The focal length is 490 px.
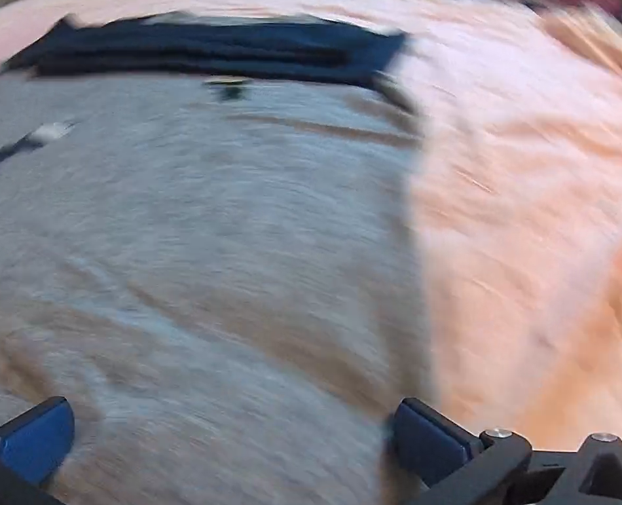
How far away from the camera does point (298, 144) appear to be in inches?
11.07

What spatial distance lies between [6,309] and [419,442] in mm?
164

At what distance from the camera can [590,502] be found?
0.061 metres

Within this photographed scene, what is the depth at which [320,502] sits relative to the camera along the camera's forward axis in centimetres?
12.5

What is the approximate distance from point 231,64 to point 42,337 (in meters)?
0.290

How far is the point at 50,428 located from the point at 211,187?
161 millimetres

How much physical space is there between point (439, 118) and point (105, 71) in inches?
11.09

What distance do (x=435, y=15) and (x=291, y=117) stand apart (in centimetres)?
39.6

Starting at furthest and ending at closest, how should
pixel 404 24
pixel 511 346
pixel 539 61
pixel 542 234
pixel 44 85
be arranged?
pixel 404 24 > pixel 539 61 > pixel 44 85 > pixel 542 234 > pixel 511 346

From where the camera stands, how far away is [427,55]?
0.434 meters

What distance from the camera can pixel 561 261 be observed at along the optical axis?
8.38 inches

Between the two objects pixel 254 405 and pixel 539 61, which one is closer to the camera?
pixel 254 405

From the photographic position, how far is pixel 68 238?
0.683 ft

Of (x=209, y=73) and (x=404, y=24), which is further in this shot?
(x=404, y=24)

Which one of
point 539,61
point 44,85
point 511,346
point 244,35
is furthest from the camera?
point 539,61

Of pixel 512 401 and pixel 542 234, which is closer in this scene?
pixel 512 401

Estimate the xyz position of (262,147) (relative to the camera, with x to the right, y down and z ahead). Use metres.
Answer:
(-0.027, -0.061, 0.277)

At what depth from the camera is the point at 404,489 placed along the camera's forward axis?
130mm

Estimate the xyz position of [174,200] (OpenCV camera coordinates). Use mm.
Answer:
(-67, -26, 234)

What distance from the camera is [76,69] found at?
383 mm

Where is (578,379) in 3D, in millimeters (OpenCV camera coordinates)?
(105, 46, 164)

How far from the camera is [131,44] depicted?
403 millimetres

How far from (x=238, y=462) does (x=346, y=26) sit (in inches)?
16.65
